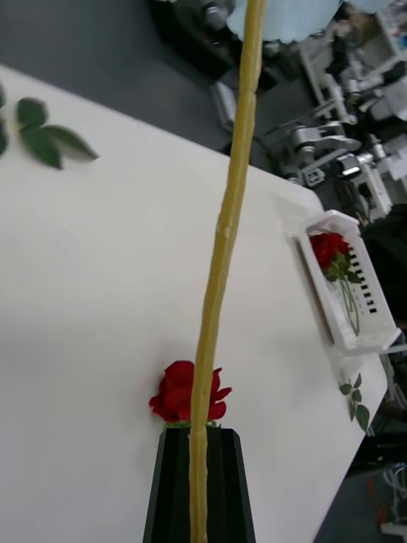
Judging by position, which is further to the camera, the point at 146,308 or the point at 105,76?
the point at 105,76

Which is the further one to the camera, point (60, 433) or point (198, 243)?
point (198, 243)

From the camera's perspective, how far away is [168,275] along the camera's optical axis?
1.573 feet

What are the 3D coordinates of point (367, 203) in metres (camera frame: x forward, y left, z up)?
(5.150, -2.581, 1.068)

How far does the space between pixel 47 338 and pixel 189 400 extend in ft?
0.526

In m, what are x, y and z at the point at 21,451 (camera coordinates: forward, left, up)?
(0.271, 0.149, -0.149)

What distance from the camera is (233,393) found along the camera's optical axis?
497 mm

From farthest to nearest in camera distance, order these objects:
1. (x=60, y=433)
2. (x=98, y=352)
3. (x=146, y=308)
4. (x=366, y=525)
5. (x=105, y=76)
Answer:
(x=366, y=525)
(x=105, y=76)
(x=146, y=308)
(x=98, y=352)
(x=60, y=433)

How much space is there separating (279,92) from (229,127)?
7.508 ft

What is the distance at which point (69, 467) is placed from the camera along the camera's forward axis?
29.5cm

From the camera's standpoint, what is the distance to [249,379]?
53.8cm

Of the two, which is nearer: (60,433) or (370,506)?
(60,433)

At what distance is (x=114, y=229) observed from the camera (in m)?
0.432

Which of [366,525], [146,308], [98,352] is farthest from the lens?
[366,525]

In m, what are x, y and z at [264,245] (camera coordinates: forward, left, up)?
(0.754, -0.143, 0.059)

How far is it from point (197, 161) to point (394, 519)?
10.930ft

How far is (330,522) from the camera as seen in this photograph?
6.400ft

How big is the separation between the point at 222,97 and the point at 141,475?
2.887 meters

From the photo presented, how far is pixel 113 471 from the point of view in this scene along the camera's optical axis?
1.057ft

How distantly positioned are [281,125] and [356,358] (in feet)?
10.833

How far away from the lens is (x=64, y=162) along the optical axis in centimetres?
40.8

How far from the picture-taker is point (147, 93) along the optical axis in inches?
80.34

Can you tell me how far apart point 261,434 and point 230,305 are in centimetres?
20.8
